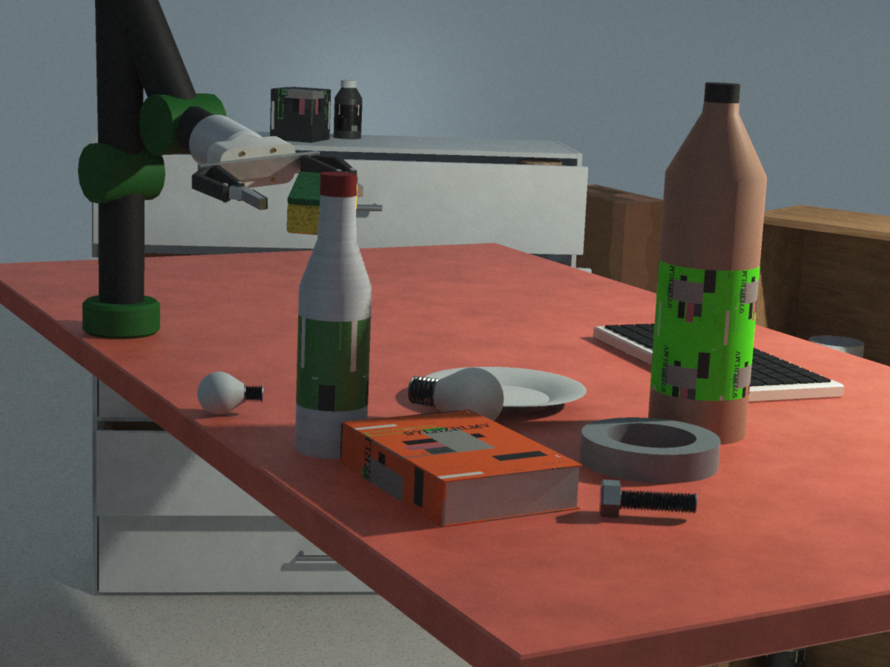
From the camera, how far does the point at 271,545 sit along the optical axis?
10.128ft

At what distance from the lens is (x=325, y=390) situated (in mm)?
1358

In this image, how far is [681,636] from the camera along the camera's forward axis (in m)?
1.041

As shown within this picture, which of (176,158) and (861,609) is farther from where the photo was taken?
(176,158)

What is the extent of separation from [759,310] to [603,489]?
4.345ft

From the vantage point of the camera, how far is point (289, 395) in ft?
5.151

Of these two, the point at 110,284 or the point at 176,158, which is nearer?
the point at 110,284

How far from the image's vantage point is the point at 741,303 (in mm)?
1441

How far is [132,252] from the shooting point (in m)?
1.774

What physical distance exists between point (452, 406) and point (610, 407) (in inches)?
7.53

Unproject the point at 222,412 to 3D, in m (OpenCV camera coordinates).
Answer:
(-0.198, 0.070, 1.481)

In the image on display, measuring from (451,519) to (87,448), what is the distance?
2928 mm

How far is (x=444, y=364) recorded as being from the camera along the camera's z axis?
1724 mm

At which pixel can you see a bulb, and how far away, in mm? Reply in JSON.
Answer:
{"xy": [225, 393], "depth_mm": 1472}

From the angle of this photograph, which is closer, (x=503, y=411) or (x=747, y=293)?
(x=747, y=293)

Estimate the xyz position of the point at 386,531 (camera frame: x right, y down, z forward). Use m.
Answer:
(-0.042, 0.142, 1.196)

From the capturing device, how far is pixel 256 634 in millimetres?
2933

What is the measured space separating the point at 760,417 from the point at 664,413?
0.452 ft
